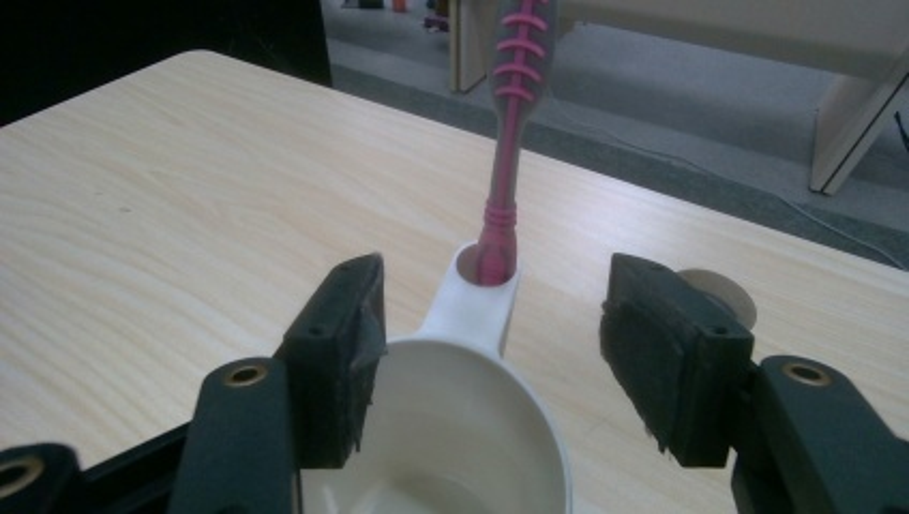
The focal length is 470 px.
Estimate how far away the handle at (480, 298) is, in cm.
13.5
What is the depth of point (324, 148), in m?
0.363
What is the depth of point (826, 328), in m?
0.245
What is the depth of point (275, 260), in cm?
28.3
